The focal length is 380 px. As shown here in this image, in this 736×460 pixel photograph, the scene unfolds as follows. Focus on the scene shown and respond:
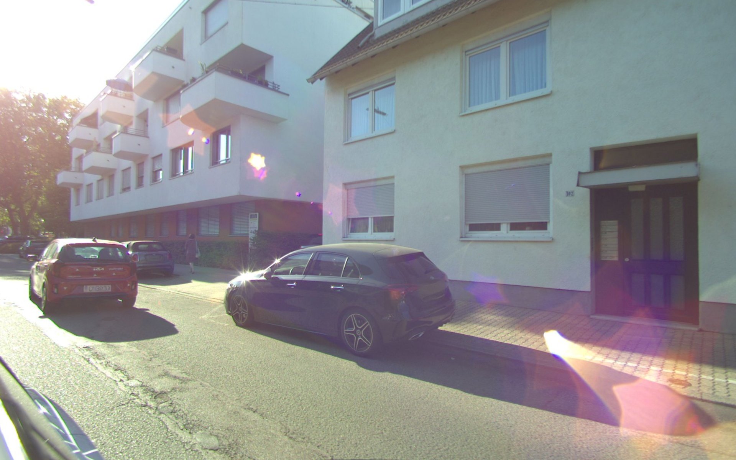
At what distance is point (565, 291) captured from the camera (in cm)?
702

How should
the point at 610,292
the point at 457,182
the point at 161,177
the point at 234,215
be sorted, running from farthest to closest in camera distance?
the point at 161,177, the point at 234,215, the point at 457,182, the point at 610,292

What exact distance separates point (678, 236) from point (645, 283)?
0.89 m

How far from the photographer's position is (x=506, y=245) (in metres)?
7.93

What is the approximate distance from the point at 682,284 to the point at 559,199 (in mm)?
2261

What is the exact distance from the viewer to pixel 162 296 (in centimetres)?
1227

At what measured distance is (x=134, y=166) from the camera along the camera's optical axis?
24.2m

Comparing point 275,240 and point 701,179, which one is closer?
point 701,179

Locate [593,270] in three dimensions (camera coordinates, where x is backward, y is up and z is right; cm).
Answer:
(-672, -72, 406)

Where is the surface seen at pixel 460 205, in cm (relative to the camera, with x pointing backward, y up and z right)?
(-857, 51, 220)

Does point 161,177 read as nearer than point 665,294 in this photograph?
No

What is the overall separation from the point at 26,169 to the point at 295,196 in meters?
48.7

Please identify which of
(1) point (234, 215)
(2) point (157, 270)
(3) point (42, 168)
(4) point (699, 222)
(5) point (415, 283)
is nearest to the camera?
(5) point (415, 283)

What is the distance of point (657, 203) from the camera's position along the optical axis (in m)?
6.39

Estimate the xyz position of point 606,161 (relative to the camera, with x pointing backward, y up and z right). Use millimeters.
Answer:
(-6891, 1182, 4405)

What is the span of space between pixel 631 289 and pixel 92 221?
37334mm

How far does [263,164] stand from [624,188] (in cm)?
1320

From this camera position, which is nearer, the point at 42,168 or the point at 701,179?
the point at 701,179

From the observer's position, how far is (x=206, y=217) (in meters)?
20.9

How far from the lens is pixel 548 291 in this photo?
7238 mm

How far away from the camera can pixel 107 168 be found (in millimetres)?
27036

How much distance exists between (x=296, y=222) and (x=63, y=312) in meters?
11.6

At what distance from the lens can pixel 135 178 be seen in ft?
80.7
